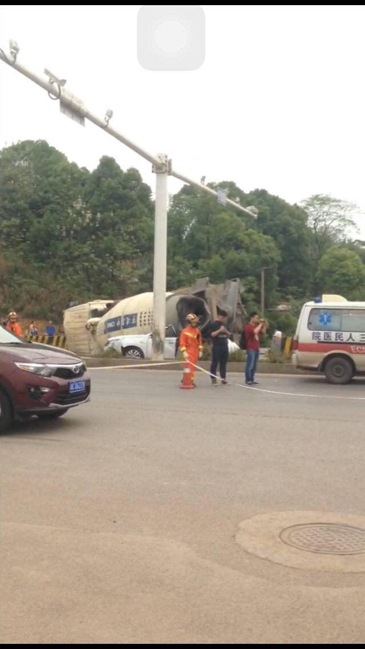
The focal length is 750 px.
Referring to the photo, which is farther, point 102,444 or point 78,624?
point 102,444

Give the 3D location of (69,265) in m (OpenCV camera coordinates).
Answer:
(-7.61, -3.93, 50.34)

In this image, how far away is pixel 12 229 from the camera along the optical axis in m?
51.8

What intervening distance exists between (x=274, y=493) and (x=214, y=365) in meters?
9.38

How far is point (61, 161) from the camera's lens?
6425 centimetres

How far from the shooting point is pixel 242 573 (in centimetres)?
482

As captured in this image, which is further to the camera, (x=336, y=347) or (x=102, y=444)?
(x=336, y=347)

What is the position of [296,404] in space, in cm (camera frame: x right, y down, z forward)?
(196, 137, 1283)

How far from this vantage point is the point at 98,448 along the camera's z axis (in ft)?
28.8

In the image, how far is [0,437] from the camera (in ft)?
31.1

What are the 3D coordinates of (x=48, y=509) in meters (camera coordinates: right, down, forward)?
(-1.11, 1.54, 6.23)

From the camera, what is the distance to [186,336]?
50.9 ft

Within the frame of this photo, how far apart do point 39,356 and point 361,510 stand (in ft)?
16.2

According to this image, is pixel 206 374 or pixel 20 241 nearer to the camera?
pixel 206 374

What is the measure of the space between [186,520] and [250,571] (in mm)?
1174

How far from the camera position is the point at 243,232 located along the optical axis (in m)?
54.9

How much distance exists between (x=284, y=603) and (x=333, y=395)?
34.0 feet

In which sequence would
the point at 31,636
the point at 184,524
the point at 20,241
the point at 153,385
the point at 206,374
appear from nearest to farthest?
1. the point at 31,636
2. the point at 184,524
3. the point at 153,385
4. the point at 206,374
5. the point at 20,241

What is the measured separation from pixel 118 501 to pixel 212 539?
50.4 inches

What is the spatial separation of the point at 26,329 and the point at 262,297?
1600 cm

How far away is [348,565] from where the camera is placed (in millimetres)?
4977

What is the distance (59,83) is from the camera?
1448 cm

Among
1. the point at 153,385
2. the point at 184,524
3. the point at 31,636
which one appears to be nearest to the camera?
the point at 31,636
